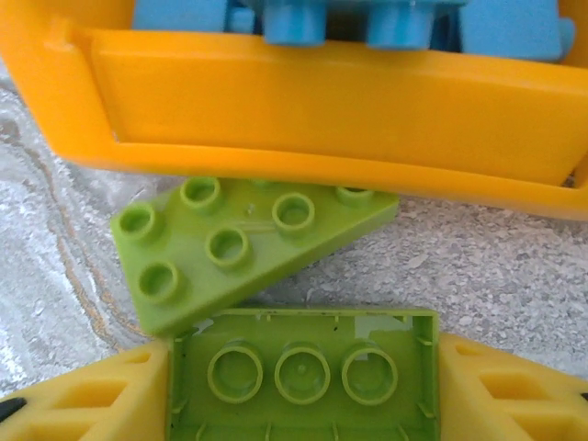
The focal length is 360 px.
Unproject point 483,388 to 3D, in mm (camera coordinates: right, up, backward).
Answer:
(36, -32, -68)

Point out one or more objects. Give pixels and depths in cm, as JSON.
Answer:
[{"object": "orange rectangular plastic bin", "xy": [321, 102], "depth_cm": 6.3}, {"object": "upturned lime green plastic brick", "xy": [303, 340], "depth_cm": 9.0}]

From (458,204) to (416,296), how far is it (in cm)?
2.9

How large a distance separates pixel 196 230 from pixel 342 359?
48 millimetres

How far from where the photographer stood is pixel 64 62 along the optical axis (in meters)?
0.060

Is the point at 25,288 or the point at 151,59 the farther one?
the point at 25,288

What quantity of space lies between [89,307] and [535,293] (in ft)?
0.406

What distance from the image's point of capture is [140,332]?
0.099 metres

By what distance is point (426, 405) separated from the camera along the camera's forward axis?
86 mm

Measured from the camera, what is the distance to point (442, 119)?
2.45 inches

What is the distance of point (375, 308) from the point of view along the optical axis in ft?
0.296

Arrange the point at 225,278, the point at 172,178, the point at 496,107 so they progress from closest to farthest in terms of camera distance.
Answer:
the point at 496,107, the point at 225,278, the point at 172,178

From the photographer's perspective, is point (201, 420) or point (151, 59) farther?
point (201, 420)

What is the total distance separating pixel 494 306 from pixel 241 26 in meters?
0.095

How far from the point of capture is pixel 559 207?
7.0cm

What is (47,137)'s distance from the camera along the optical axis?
0.231 feet

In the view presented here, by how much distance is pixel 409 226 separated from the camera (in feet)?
0.330

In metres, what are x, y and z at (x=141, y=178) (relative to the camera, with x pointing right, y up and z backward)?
(-0.045, 0.012, -0.104)
